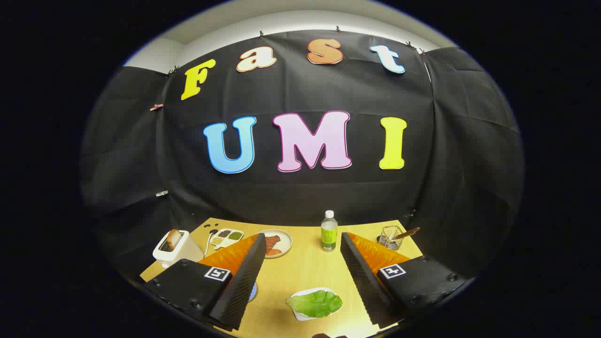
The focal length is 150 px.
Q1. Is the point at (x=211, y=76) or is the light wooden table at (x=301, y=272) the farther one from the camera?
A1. point at (x=211, y=76)

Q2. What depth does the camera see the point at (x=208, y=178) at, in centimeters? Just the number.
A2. 78.9

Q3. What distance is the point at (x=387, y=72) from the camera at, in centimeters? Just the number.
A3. 53.9

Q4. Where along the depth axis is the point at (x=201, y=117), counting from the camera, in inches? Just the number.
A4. 27.4

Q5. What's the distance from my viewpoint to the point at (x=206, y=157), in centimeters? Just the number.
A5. 75.3

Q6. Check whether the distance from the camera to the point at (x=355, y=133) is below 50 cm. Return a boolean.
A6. false

